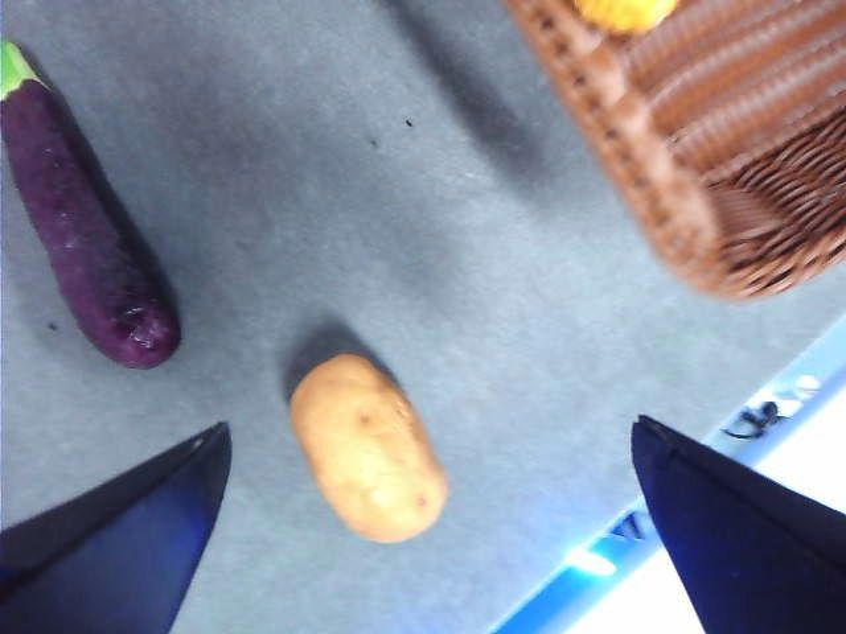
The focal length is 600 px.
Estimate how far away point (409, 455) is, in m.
0.27
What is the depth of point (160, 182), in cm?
31.5
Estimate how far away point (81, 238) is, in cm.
26.8
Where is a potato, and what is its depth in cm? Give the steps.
Position in the image: (369, 448)
Endpoints: (321, 364), (414, 537)
Size in the image = sqrt((414 - 321)^2 + (537 - 364)^2) = 196 px
Real size ≈ 8.9 cm
Depth = focal length * real size / size in the image = 600 * 8.9 / 196 = 27.2 cm
